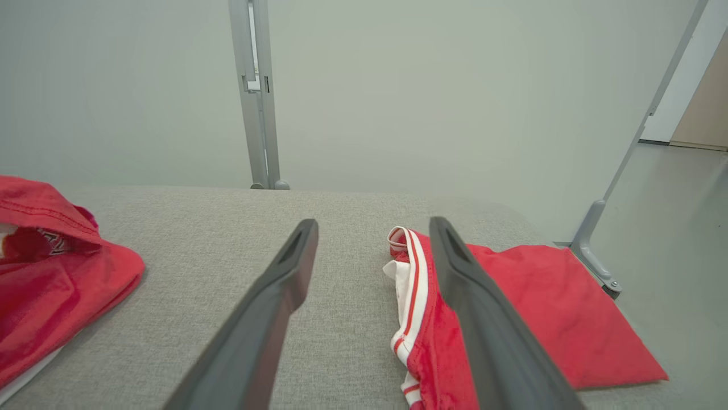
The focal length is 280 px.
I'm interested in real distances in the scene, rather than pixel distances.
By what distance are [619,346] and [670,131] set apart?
445.2cm

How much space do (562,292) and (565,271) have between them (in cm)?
3.6

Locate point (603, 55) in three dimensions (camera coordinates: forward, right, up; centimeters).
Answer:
(62.7, 56.2, 34.7)

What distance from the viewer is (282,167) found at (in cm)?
75.6

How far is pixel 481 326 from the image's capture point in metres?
0.07

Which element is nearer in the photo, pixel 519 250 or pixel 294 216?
pixel 519 250

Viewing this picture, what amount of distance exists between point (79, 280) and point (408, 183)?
679 millimetres

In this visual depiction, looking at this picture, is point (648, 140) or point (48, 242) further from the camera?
point (648, 140)

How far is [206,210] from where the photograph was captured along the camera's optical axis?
36.9cm

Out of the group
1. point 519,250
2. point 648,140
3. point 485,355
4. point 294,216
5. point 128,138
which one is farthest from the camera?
point 648,140

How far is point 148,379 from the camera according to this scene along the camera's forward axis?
18.4cm

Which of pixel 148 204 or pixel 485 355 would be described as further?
pixel 148 204

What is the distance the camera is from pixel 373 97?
2.197 ft

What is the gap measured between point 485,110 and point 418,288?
0.60 meters

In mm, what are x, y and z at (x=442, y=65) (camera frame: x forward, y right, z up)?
(638, 184, 317)

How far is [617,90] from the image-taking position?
666mm

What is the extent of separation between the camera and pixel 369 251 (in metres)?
0.32

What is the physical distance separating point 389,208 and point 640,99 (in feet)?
2.49

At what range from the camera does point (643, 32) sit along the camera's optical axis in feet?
1.97

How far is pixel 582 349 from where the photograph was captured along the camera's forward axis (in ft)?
0.69

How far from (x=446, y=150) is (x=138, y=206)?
0.65 metres

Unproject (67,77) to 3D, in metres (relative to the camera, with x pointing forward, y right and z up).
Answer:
(0.615, -0.686, 0.294)

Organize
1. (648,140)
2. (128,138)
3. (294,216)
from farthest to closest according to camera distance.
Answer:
1. (648,140)
2. (128,138)
3. (294,216)
